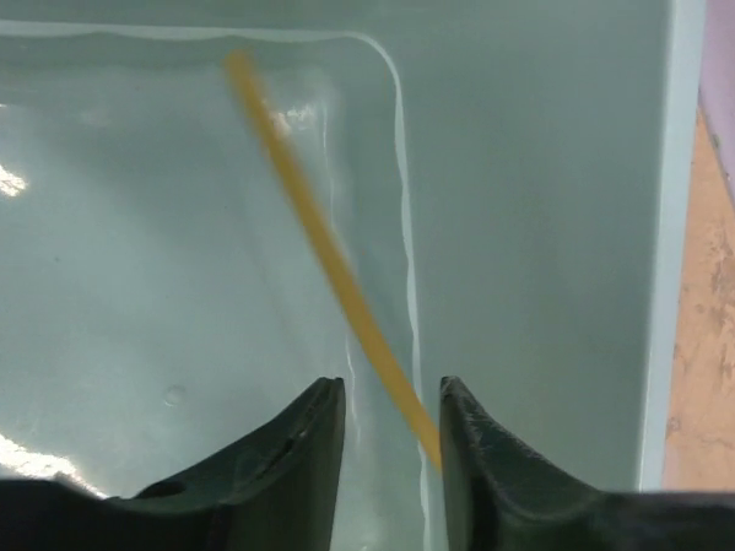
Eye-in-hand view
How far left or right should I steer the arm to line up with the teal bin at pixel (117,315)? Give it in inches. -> 4.1 inches to the left, roughly.
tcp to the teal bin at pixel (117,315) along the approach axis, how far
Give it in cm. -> Roughly 4.4 centimeters ahead of the tips.
